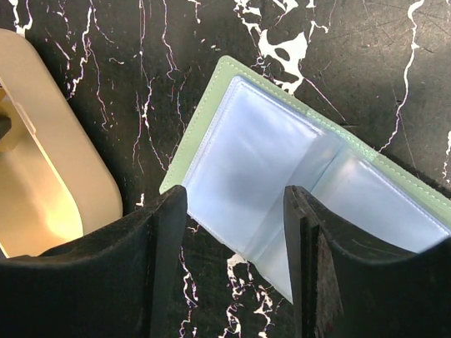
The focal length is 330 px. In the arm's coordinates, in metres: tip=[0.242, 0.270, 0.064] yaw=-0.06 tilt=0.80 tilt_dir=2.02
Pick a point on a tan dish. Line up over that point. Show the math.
Tan dish: pixel (52, 191)
Going straight down, the gripper lands at: (270, 169)
Error right in the image ≈ -0.195 m
Error up in the image ≈ -0.041 m
Image right, in the arm's axes = (cos(yaw), sin(yaw)) = (cos(-0.06), sin(-0.06)) = (0.998, -0.060)
Image up, in the arm's axes = (-sin(yaw), cos(yaw)) = (0.060, 0.998)
Move = error right × image right + error up × image up = -0.195 × (0.998, -0.060) + (-0.041) × (0.060, 0.998) = (-0.197, -0.029) m
Goal = tip + move = (0.242, 0.270) + (-0.197, -0.029) = (0.045, 0.241) m
Length of the move = √((-0.197)² + (-0.029)²) = 0.199 m
Lined up to begin with (within 0.02 m)? 0.199 ≥ 0.02, so no
